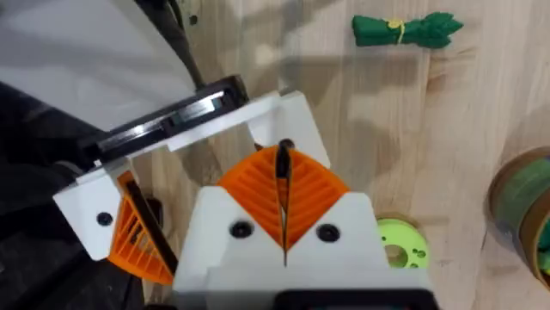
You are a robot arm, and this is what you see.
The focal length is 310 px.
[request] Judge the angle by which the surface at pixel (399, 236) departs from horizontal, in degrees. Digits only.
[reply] 6
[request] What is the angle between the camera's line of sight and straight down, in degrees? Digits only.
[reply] 17
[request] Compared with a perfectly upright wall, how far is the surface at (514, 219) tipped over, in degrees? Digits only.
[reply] 8
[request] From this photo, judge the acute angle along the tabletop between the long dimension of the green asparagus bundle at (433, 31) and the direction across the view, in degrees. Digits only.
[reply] 0
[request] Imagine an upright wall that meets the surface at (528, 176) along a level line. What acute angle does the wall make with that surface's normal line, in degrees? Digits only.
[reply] 85
